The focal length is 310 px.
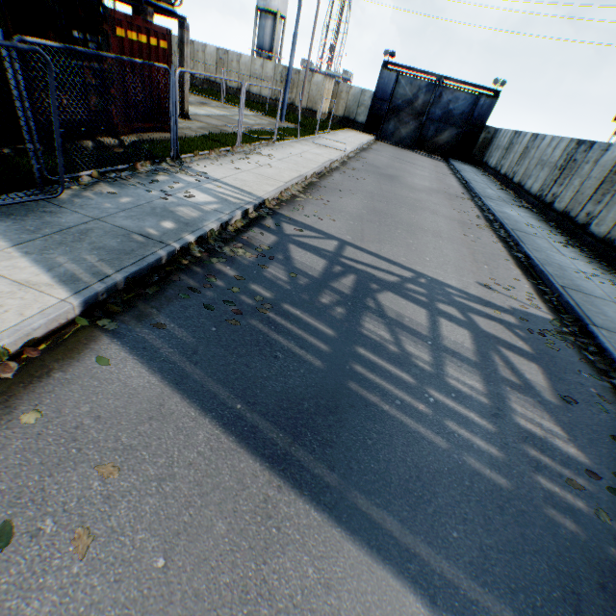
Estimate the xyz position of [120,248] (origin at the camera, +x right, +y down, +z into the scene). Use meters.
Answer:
(-2.79, -0.88, 4.59)

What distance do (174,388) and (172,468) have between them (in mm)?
819

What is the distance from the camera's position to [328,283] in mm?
5566

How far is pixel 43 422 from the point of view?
102 inches

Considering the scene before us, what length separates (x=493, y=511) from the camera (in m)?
2.85

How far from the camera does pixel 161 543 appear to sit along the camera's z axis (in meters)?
2.13

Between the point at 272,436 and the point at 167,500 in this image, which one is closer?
the point at 167,500

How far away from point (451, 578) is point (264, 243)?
18.3ft

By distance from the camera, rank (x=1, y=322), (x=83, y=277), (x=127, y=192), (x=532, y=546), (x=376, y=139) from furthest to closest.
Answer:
1. (x=376, y=139)
2. (x=127, y=192)
3. (x=83, y=277)
4. (x=1, y=322)
5. (x=532, y=546)

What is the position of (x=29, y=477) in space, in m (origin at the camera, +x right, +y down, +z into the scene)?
(-2.05, 1.25, 2.26)

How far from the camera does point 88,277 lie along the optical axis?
3.89m

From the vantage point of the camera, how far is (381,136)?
3228cm

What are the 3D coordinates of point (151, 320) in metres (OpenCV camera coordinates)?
(-1.94, 0.16, 3.82)

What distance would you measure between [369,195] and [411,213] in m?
1.74

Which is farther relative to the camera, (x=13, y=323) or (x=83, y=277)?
(x=83, y=277)

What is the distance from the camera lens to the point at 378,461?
9.82 ft

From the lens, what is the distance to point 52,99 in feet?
13.9

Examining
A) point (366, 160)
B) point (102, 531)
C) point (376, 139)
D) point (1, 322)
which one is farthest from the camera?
point (376, 139)

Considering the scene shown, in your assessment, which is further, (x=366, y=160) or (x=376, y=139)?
(x=376, y=139)

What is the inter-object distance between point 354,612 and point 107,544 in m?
1.72

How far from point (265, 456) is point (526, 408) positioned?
11.6 feet

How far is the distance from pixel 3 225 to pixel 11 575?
4.54 m

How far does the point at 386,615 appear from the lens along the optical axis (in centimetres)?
210
